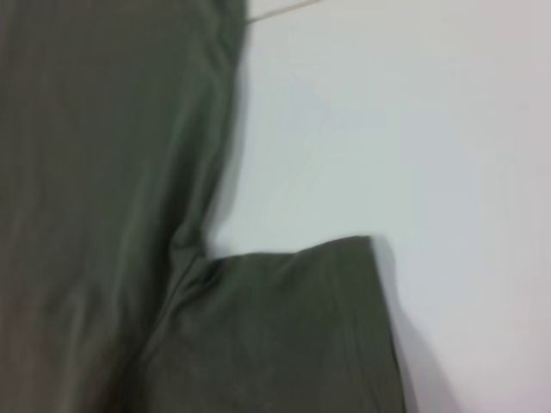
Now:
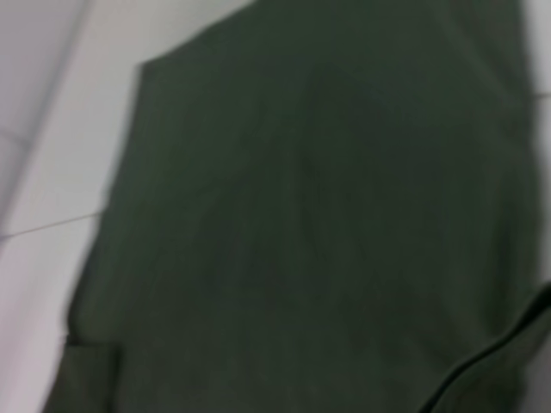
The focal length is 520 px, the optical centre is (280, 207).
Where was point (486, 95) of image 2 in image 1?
[188, 26]
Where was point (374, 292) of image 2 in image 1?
[57, 248]
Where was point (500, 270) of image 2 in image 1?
[186, 207]
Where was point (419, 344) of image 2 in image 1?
[98, 299]
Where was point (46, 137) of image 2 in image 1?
out of view
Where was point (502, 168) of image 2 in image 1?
[197, 100]
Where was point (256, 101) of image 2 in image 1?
out of view
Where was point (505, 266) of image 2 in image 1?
[192, 202]
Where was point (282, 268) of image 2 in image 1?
out of view
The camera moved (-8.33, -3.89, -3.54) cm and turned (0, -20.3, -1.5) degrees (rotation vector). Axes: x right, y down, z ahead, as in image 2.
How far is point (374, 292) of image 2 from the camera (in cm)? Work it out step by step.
Same point in image 1: (57, 248)
Lens distortion: small
With the camera's turn undone = (57, 248) rotated by (0, 20.3, 1.5) degrees = (253, 242)
Disparity in x = 253 - 374 = -121 px
Pixels from centre = 253 - 280 = -27 px
Depth = (focal length * move right - pixels from centre * move ahead) / disparity = (520 * (-8.33) - (-27) * (-3.54)) / (-121) = (-4331.6 - 95.58) / (-121) = -4427.18 / (-121) = 36.6 cm
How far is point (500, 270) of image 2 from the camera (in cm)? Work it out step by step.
Same point in image 1: (186, 207)
Lens distortion: small
With the camera's turn undone = (186, 207) rotated by (0, 20.3, 1.5) degrees = (372, 207)
Disparity in x = 372 - 500 = -128 px
Pixels from centre = 372 - 280 = 92 px
Depth = (focal length * move right - pixels from centre * move ahead) / disparity = (520 * (-8.33) - 92 * (-3.54)) / (-128) = (-4331.6 - (-325.68)) / (-128) = -4005.92 / (-128) = 31.3 cm
